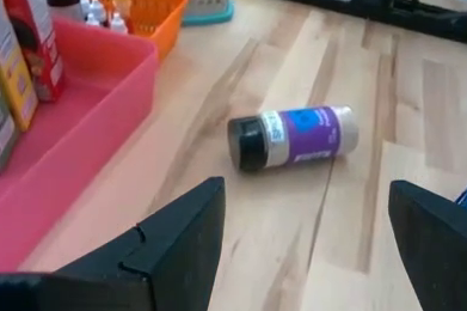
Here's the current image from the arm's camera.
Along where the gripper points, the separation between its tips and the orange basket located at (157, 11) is 0.394 meters.
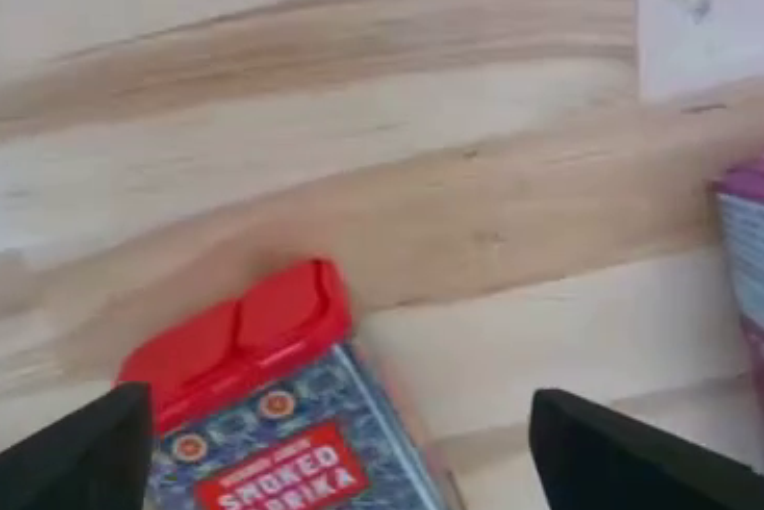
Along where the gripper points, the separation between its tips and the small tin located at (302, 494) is 0.038 meters.
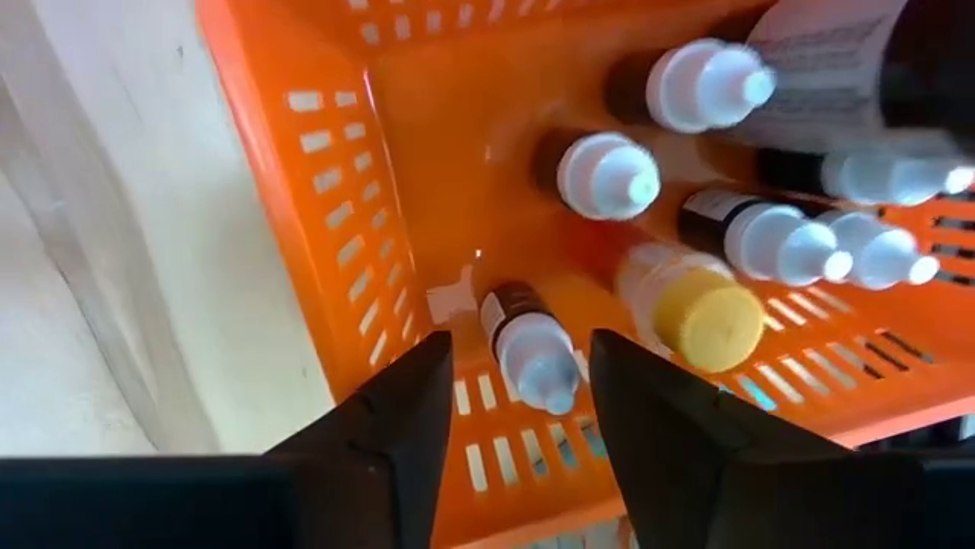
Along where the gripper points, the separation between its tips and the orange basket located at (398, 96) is 0.036 meters.
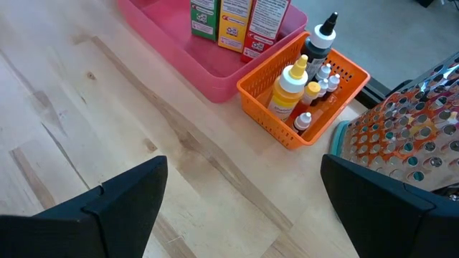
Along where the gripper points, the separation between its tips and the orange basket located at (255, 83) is 0.214 meters.
